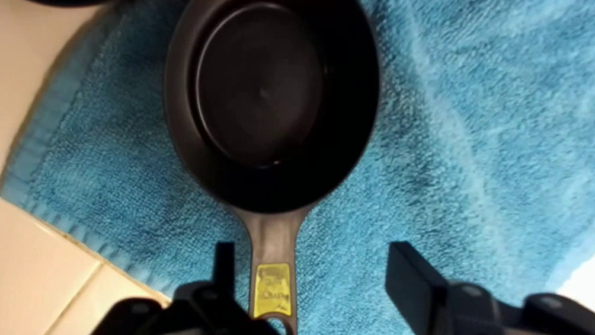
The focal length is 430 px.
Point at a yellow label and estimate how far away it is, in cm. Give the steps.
Location: (272, 290)
Edge pixels: (269, 264), (271, 312)
Apparent span = sqrt((271 - 269)^2 + (312 - 264)^2) = 48 px
Actual span: about 2.0 cm
Distance from the camera = focal length * actual span / apparent span = 430 * 2.0 / 48 = 17.9 cm
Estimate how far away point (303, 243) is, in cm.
21.8
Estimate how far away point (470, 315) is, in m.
0.11
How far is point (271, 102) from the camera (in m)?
0.19
